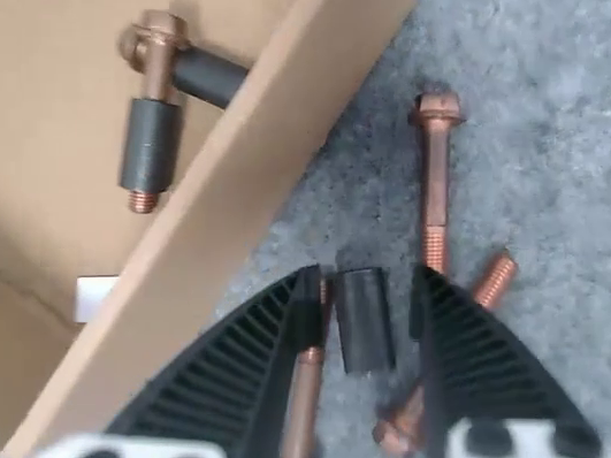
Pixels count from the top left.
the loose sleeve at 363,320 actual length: 34 mm
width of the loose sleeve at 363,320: 18 mm
